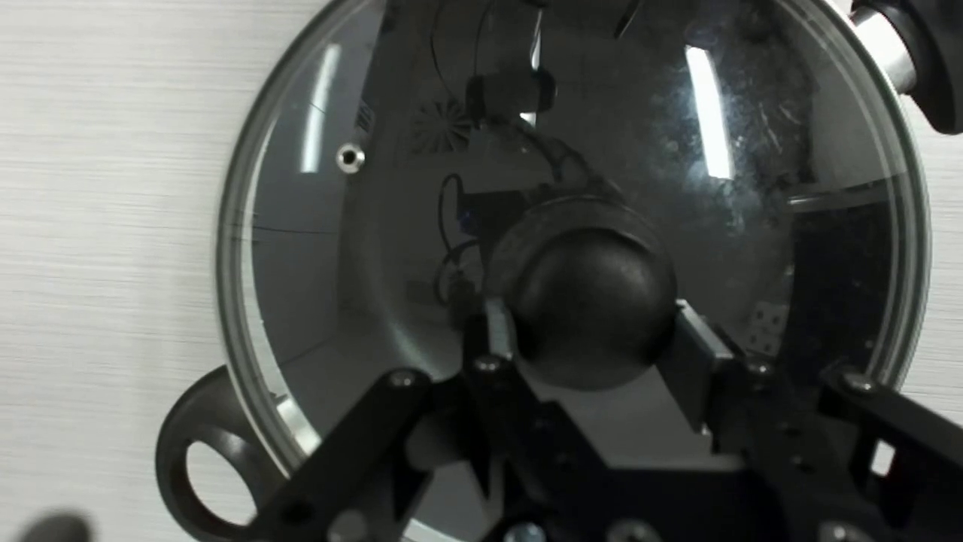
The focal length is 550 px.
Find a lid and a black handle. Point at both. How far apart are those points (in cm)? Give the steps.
Lid: at (453, 114), depth ≈ 20.2 cm
Black handle: at (205, 420), depth ≈ 23.4 cm
Gap in the image plane ≈ 16.1 cm
Depth gap = 23.4 - 20.2 = 3.2 cm
Total distance = √(gap in the image plane² + depth gap²) = √(16.1² + 3.2²) = 16.4 cm
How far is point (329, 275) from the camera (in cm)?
21.5
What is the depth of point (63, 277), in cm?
34.7
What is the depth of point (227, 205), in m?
0.210
